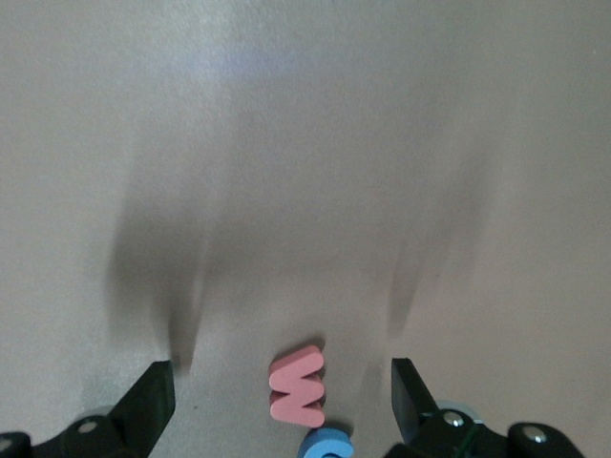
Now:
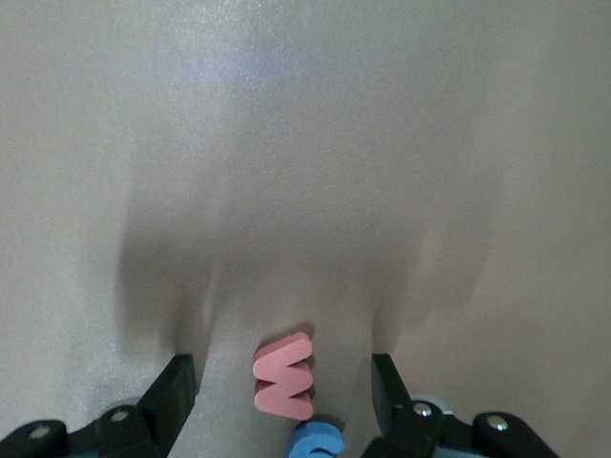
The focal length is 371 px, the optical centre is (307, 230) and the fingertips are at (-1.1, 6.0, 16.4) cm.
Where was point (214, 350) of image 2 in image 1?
[228, 360]
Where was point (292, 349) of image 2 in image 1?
[305, 362]
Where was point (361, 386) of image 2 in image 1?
[368, 394]
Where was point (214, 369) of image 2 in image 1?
[230, 380]
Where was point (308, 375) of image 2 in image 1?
[320, 386]
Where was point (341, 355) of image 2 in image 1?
[349, 365]
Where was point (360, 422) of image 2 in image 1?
[367, 427]
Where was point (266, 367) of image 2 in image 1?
[281, 379]
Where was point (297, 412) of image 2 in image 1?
[309, 420]
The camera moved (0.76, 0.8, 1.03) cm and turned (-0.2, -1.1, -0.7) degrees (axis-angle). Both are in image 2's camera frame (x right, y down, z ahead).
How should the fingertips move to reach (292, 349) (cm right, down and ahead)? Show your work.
In image 1: (305, 362)
Lens distortion: small
Without the rotation = (305, 362) rotated by (0.2, 1.1, 0.7) degrees = (311, 361)
Disparity in x = 311 − 292 = 19 px
Pixels from centre = 311 − 307 = 4 px
Depth = (focal length × move right − pixels from centre × move ahead) / disparity = (371 × 0.76 − 4 × 1.03) / 19 = (281.96 − 4.12) / 19 = 277.84 / 19 = 14.6 cm
Right of the camera = (x − centre x) × depth / focal length = (292 − 307) × 14.6 / 371 = -0.6 cm
Down from the camera = (y − centre y) × depth / focal length = (349 − 230) × 14.6 / 371 = 4.7 cm
Offset = (right, down, depth) − fingertips = (-0.6, 4.7, 14.6) − (-1.1, 6.0, 16.4) = (0.5, -1.3, -1.8) cm
Between the fingers? maybe
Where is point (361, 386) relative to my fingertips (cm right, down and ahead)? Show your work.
In image 1: (368, 394)
Lens distortion: small, but the point shifts too little to triangulate reliably
Estimated depth ≈ 16.3 cm
Right of the camera = (x − centre x) × depth / focal length = (361 − 307) × 16.3 / 371 = 2.4 cm
Down from the camera = (y − centre y) × depth / focal length = (386 − 230) × 16.3 / 371 = 6.9 cm
Offset = (right, down, depth) − fingertips = (2.4, 6.9, 16.3) − (-1.1, 6.0, 16.4) = (3.5, 0.9, -0.1) cm
Between the fingers? maybe
